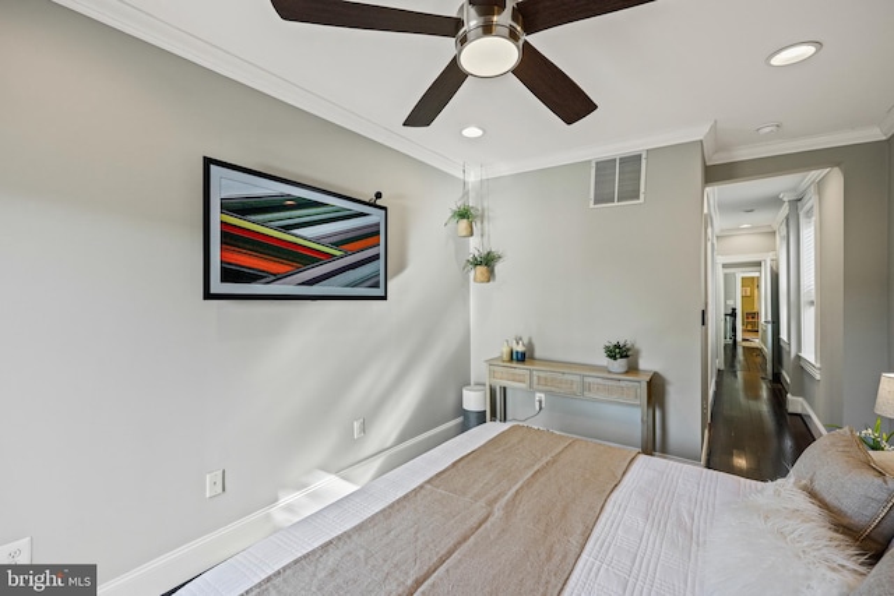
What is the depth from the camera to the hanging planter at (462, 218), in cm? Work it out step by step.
Edge pixels: (470, 204), (457, 236)
True size parallel to the image plane ≈ 28.4 cm
Size in pixels = √((470 - 457)² + (236 - 204)²) = 35 px
Focal length ≈ 410 px
Depth = focal length × true size / size in pixels = 410 × 28.4 / 35 = 332.7 cm
